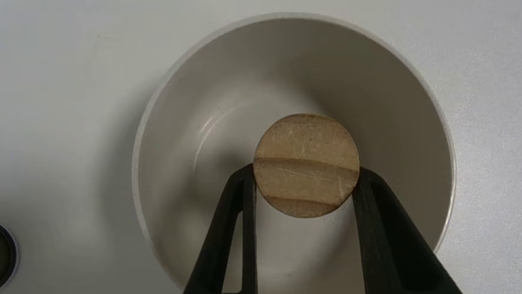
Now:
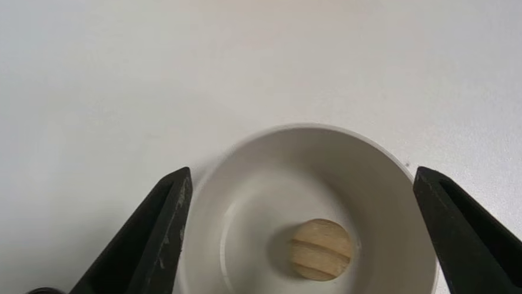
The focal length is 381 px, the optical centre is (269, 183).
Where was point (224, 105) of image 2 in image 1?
[197, 2]
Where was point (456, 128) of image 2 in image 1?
[477, 41]
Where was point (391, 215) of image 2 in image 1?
[397, 139]
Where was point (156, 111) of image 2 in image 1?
[111, 5]
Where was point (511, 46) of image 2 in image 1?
out of view
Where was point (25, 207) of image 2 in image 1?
out of view
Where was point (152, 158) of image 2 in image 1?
[107, 65]
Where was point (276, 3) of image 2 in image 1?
out of view
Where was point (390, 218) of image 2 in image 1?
[395, 142]
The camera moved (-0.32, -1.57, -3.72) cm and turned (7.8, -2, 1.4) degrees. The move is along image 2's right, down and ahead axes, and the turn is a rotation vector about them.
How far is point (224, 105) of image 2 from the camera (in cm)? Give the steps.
Match in image 1: (197, 2)
Lens distortion: small
Corrected for the turn = (197, 2) rotated by (-7.8, 2, -1.4) degrees = (211, 64)
Shift in y = 64 - 105 = -41 px
Pixels from centre = 64 - 183 = -119 px
Depth = (focal length * move down - pixels from centre * move ahead) / shift = (381 * (-1.57) - (-119) * (-3.72)) / (-41) = (-598.17 - 442.68) / (-41) = -1040.85 / (-41) = 25.4 cm
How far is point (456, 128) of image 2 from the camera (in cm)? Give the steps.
Match in image 1: (477, 41)
Lens distortion: small
Corrected for the turn = (477, 41) rotated by (-7.8, 2, -1.4) degrees = (483, 90)
Shift in y = 90 - 128 = -38 px
Pixels from centre = 90 - 183 = -93 px
Depth = (focal length * move down - pixels from centre * move ahead) / shift = (381 * (-1.57) - (-93) * (-3.72)) / (-38) = (-598.17 - 345.96) / (-38) = -944.13 / (-38) = 24.8 cm
